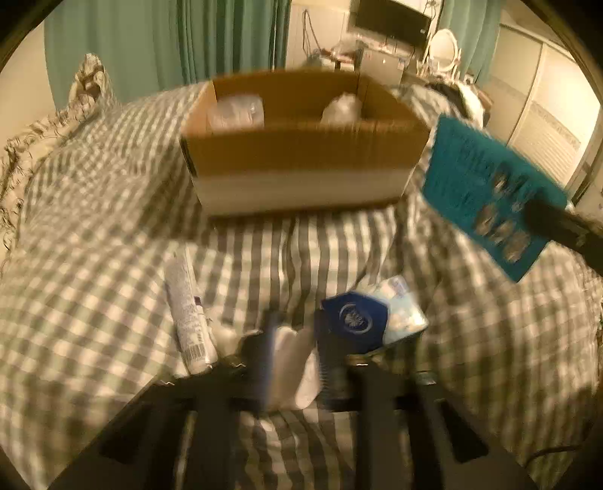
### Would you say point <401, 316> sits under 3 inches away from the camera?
No

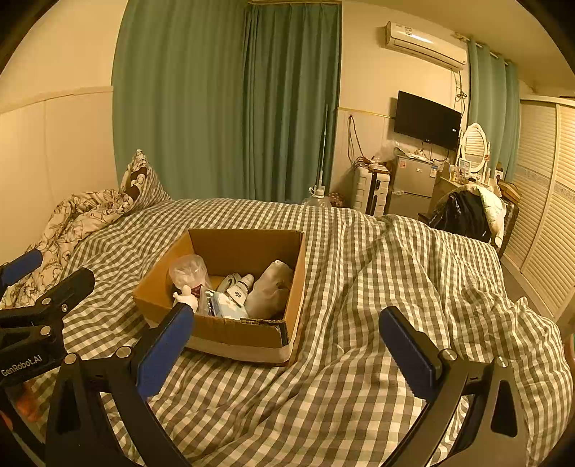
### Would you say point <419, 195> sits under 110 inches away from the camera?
Yes

